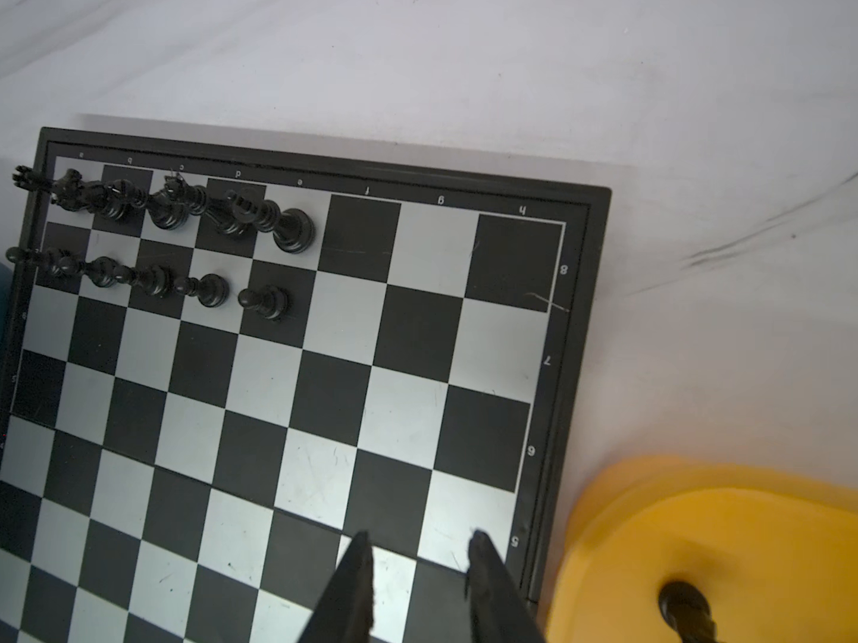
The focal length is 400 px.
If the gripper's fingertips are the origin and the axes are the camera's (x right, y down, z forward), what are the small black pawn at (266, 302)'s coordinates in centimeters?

(-6.8, -6.1, 8.9)

